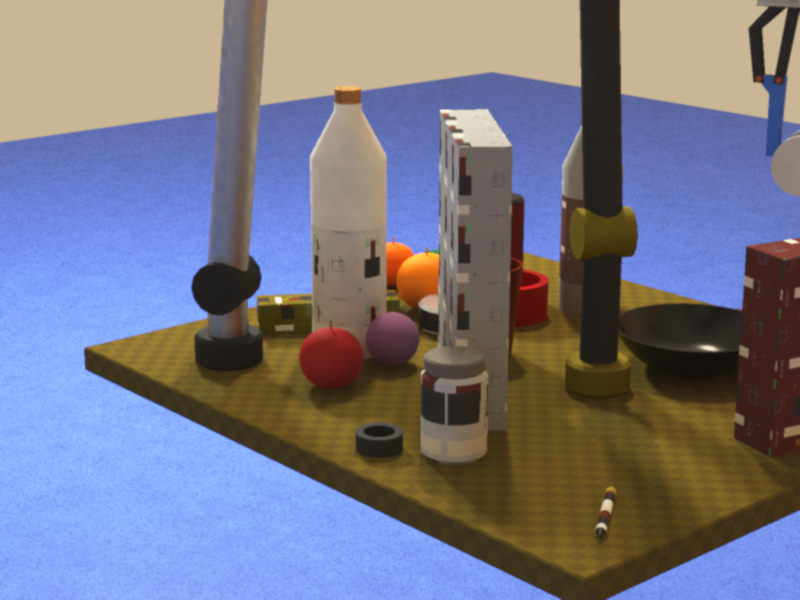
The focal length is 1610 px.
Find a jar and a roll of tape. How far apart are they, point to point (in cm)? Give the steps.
Jar: pixel (454, 405), depth ≈ 155.6 cm
Roll of tape: pixel (379, 440), depth ≈ 159.3 cm
Gap across the image ≈ 8.2 cm
Depth gap = 159.3 − 155.6 = 3.7 cm
Distance = √(gap across the image² + depth gap²) = √(8.2² + 3.7²) = 9.0 cm
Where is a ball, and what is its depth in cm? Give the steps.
Position in the image: (392, 339)
Edge pixels: (392, 312), (392, 365)
Size in pixels = 365 − 312 = 53 px
True size ≈ 6.0 cm
Depth = focal length × true size ÷ size in pixels = 1610 × 6.0 ÷ 53 = 182.3 cm
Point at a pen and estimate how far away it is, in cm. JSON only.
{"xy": [605, 512], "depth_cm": 145.2}
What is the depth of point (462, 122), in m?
1.700
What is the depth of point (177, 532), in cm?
295.6
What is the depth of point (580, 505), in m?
1.490
